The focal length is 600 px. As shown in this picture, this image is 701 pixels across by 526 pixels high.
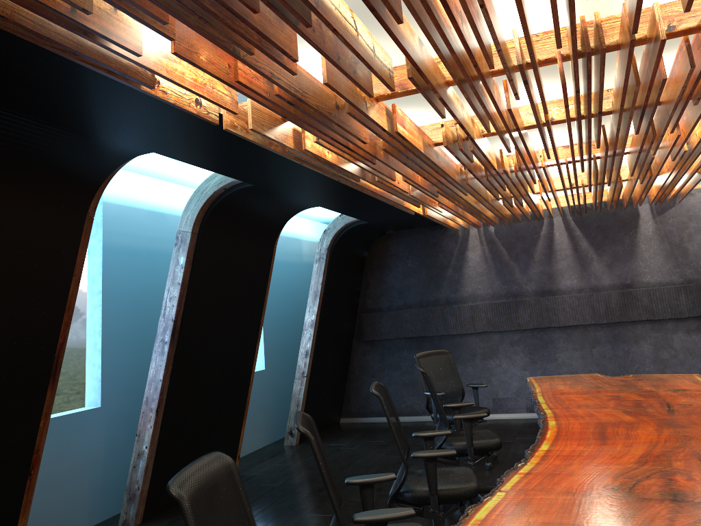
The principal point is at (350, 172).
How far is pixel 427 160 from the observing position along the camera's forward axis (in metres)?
5.12

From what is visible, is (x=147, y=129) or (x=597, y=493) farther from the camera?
(x=147, y=129)

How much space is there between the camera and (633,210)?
9010 millimetres

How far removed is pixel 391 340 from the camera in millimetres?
9986

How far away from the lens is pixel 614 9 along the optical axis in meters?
4.04

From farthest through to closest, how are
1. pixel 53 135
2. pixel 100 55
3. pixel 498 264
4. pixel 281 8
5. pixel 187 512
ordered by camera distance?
pixel 498 264 > pixel 53 135 > pixel 100 55 > pixel 281 8 > pixel 187 512

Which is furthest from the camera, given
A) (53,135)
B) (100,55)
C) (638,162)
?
(638,162)

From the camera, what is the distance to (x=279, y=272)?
9953mm

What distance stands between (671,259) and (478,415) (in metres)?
5.13

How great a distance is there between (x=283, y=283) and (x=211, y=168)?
5.23 m

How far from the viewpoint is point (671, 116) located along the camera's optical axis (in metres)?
4.30

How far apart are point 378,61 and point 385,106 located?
1.01 metres

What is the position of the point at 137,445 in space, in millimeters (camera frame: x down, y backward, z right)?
(2575, -5674, -2009)

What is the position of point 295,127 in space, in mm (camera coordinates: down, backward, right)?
(-329, -4379, -402)

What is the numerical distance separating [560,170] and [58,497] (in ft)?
18.1

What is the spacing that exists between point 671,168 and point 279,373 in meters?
6.30

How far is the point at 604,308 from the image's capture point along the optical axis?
29.2 ft

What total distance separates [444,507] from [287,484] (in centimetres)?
295

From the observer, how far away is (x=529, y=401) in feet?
29.7

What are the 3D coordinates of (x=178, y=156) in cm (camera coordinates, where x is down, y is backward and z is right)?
(-13, -467, -134)

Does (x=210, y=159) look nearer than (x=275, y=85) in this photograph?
No

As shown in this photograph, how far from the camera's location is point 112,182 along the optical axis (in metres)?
6.67
